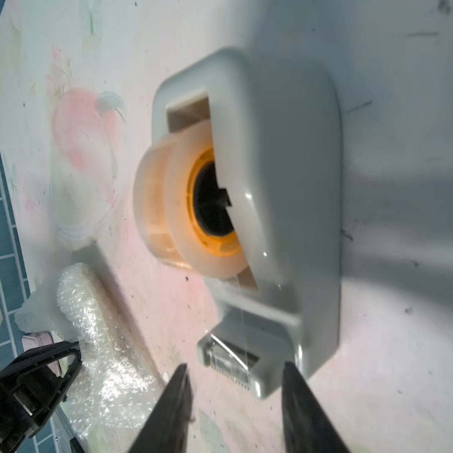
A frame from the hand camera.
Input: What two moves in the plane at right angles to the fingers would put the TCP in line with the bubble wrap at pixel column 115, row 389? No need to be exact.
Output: 4 inches to the left, 7 inches down.
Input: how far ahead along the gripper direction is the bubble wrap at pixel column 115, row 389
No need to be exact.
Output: 4 inches.
